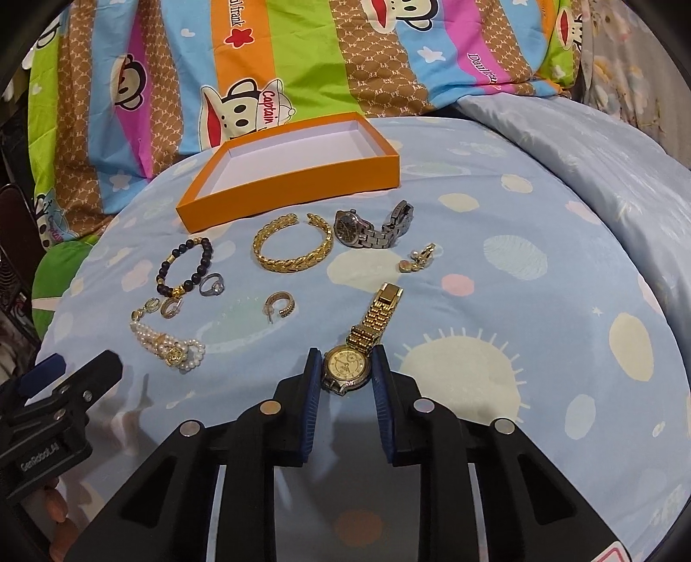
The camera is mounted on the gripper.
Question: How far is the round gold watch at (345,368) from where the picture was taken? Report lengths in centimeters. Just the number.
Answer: 12.1

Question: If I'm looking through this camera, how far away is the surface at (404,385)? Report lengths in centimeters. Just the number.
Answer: 8.6

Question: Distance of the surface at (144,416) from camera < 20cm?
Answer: yes

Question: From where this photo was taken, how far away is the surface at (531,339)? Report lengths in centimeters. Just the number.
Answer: 11.9

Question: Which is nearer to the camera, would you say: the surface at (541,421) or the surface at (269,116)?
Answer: surface at (541,421)

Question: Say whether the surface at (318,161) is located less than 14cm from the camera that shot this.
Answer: no

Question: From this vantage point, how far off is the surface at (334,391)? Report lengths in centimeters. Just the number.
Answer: 11.8

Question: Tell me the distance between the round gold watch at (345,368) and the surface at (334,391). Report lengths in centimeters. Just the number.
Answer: 1.2

